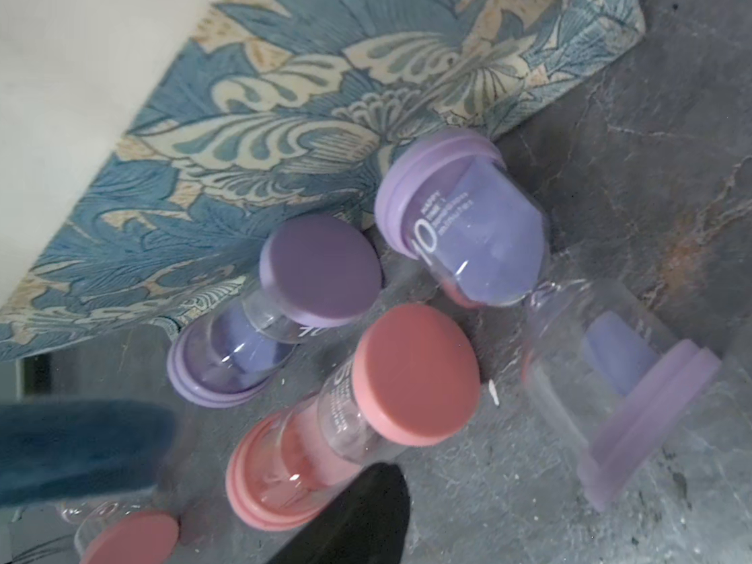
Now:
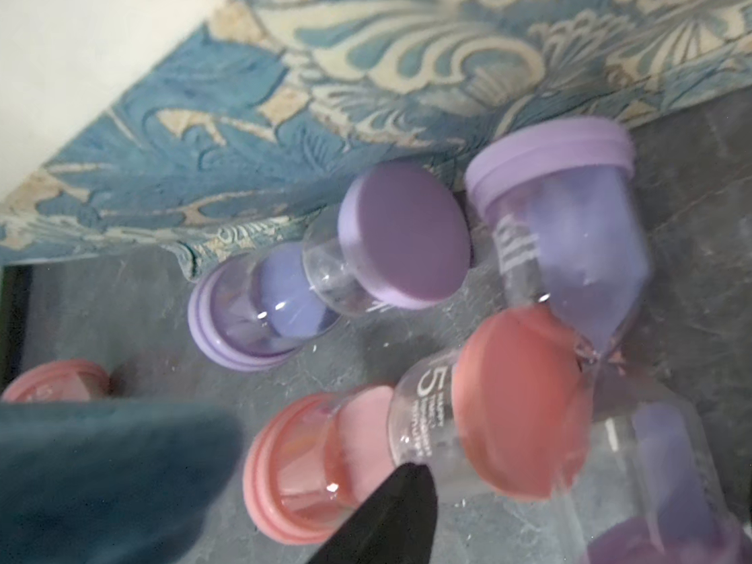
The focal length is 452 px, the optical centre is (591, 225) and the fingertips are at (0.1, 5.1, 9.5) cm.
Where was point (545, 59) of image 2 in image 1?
[364, 125]
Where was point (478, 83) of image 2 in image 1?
[321, 151]
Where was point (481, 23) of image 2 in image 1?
[295, 117]
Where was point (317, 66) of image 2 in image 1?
[197, 164]
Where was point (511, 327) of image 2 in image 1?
[397, 318]
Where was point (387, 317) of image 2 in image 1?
[330, 341]
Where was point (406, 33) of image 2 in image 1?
[247, 133]
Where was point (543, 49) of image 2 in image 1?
[354, 121]
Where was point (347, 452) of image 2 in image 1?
[302, 448]
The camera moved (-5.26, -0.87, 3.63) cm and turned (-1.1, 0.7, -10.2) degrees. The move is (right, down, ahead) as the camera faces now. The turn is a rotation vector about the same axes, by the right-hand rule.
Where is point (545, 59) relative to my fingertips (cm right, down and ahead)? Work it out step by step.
Same point in image 1: (364, 125)
Lens distortion: small
With the camera's turn undone = (364, 125) rotated by (1.1, -0.7, 10.2) degrees = (378, 76)
Disparity in x = 378 - 545 = -167 px
Pixels from centre = 378 - 591 = -213 px
Depth = (focal length * move right - pixels from centre * move ahead) / disparity = (452 * (-5.26) - (-213) * 3.63) / (-167) = (-2377.52 - (-773.19)) / (-167) = -1604.33 / (-167) = 9.6 cm
Right of the camera: about -1.0 cm
Down from the camera: about -3.3 cm
From the fingertips = (right, down, depth) - fingertips = (-1.0, -3.3, 9.6) - (0.1, 5.1, 9.5) = (-1.1, -8.4, 0.1) cm
Between the fingers? no
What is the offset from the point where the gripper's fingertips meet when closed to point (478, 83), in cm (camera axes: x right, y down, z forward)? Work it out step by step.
Same point in image 1: (321, 151)
Lens distortion: small
With the camera's turn undone = (321, 151) rotated by (1.1, -0.7, 10.2) degrees = (331, 94)
Disparity in x = 331 - 478 = -147 px
Pixels from centre = 331 - 591 = -260 px
Depth = (focal length * move right - pixels from centre * move ahead) / disparity = (452 * (-5.26) - (-260) * 3.63) / (-147) = (-2377.52 - (-943.8)) / (-147) = -1433.72 / (-147) = 9.8 cm
Right of the camera: about -2.4 cm
Down from the camera: about -2.9 cm
From the fingertips = (right, down, depth) - fingertips = (-2.4, -2.9, 9.8) - (0.1, 5.1, 9.5) = (-2.5, -8.0, 0.3) cm
Between the fingers? no
